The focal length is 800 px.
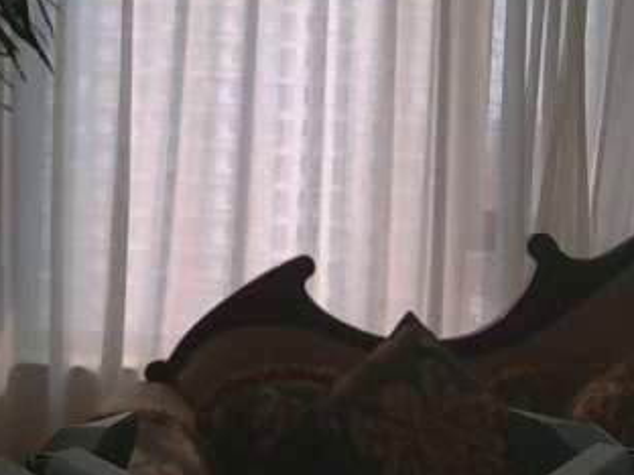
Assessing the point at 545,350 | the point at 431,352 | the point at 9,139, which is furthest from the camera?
the point at 9,139

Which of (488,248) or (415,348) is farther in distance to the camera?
(488,248)

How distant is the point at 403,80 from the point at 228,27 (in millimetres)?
551

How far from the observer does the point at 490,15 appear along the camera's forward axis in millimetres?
2447

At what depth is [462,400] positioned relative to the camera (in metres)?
1.513

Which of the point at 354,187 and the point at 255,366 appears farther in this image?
the point at 354,187

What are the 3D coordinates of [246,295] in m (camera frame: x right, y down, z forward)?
(-0.161, 0.133, 1.825)

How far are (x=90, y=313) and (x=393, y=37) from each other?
49.03 inches

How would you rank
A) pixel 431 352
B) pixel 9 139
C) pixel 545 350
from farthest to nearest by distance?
1. pixel 9 139
2. pixel 545 350
3. pixel 431 352

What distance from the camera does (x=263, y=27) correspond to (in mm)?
2406

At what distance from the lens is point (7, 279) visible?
7.884ft

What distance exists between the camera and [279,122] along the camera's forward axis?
2424mm

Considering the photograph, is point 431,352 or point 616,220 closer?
point 431,352

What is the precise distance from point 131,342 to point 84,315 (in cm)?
16.4

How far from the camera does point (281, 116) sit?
2.423 m

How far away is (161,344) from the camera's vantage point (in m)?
2.409

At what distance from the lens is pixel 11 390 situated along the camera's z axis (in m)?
2.419

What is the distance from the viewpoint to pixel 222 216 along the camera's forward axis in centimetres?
242.7

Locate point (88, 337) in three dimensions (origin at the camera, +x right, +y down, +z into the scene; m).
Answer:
(-0.700, 0.309, 2.420)

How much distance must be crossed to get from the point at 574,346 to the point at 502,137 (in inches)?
33.19

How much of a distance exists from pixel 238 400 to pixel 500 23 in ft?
4.909

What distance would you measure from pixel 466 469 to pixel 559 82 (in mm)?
1435

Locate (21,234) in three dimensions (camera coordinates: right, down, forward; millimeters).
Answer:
(-901, -9, 2398)
